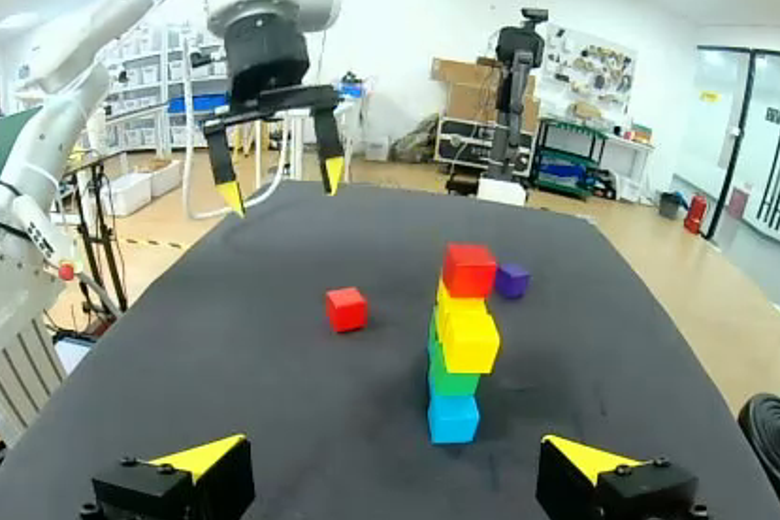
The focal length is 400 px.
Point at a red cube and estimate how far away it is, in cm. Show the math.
Pixel: (470, 264)
Edges: (469, 245), (469, 296)
Apparent size = 296 − 245 = 51 px
Actual size ≈ 3.7 cm
Depth = focal length × actual size ÷ apparent size = 400 × 3.7 ÷ 51 = 29.0 cm
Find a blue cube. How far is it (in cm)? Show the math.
Pixel: (455, 419)
Edges: (428, 420), (477, 420)
Apparent size = 477 − 428 = 49 px
Actual size ≈ 3.5 cm
Depth = focal length × actual size ÷ apparent size = 400 × 3.5 ÷ 49 = 28.6 cm
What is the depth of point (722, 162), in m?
3.290
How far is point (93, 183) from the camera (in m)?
1.085
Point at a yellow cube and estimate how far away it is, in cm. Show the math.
Pixel: (470, 340)
Edges: (466, 311), (473, 371)
Apparent size = √((473 − 466)² + (371 − 311)²) = 60 px
Actual size ≈ 4.1 cm
Depth = focal length × actual size ÷ apparent size = 400 × 4.1 ÷ 60 = 27.3 cm
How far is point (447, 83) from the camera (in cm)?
385.0
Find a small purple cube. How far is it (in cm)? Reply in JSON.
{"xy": [513, 279], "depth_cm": 46.0}
